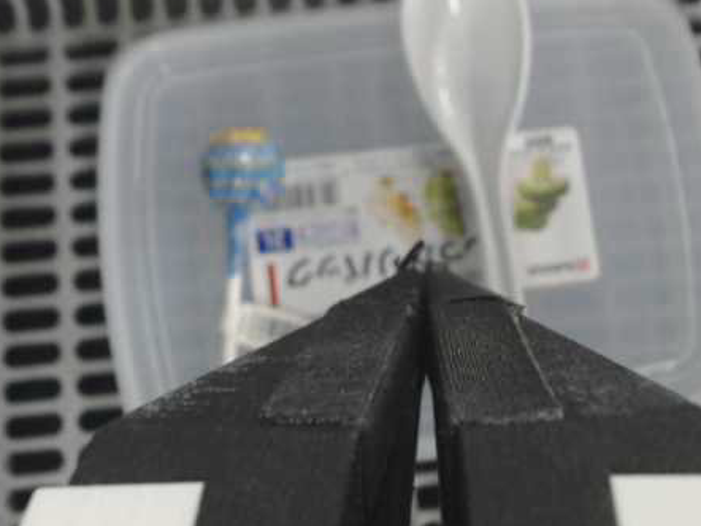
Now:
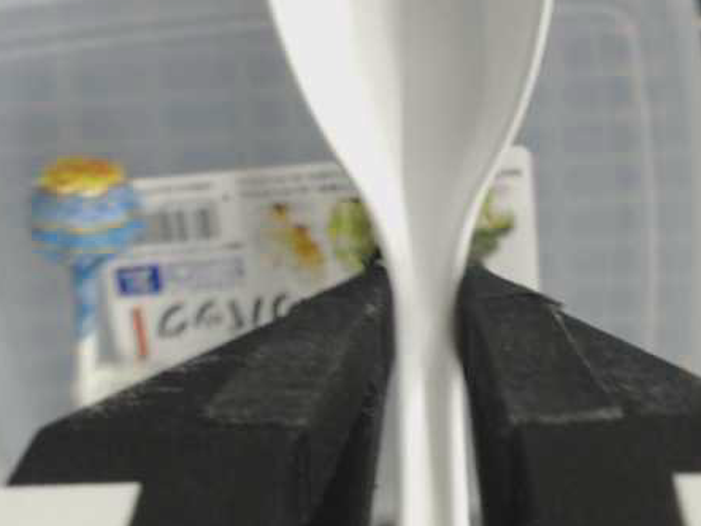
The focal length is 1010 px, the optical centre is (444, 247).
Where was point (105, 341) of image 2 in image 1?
[246, 287]
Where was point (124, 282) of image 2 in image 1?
[262, 242]
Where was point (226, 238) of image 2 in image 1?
[344, 204]
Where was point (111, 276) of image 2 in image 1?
[253, 236]
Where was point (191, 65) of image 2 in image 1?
[324, 80]
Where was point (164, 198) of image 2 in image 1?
[298, 176]
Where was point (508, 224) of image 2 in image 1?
[564, 186]
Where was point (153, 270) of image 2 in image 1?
[285, 231]
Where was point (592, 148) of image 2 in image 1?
[624, 132]
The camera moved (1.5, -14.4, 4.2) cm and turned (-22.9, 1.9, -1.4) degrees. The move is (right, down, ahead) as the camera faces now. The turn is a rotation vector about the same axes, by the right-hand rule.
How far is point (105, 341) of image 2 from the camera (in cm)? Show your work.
In image 1: (246, 287)
Lens distortion: small
With the camera's turn undone = (246, 287) rotated by (22.9, -1.9, 1.4) degrees = (200, -140)
Parallax in y = -140 - 341 = -481 px
Pixels from centre = -140 - 247 = -387 px
Depth = (focal length × move down - pixels from centre × move ahead) / parallax = (1010 × (-14.4) - (-387) × 4.2) / (-481) = (-14544 - (-1625.4)) / (-481) = -12918.6 / (-481) = 26.9 cm
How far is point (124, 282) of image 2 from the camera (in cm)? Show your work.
In image 1: (262, 242)
Lens distortion: small
With the camera's turn undone = (262, 242) rotated by (22.9, -1.9, 1.4) degrees = (214, -193)
Parallax in y = -193 - 282 = -475 px
Pixels from centre = -193 - 247 = -440 px
Depth = (focal length × move down - pixels from centre × move ahead) / parallax = (1010 × (-14.4) - (-440) × 4.2) / (-475) = (-14544 - (-1848)) / (-475) = -12696 / (-475) = 26.7 cm
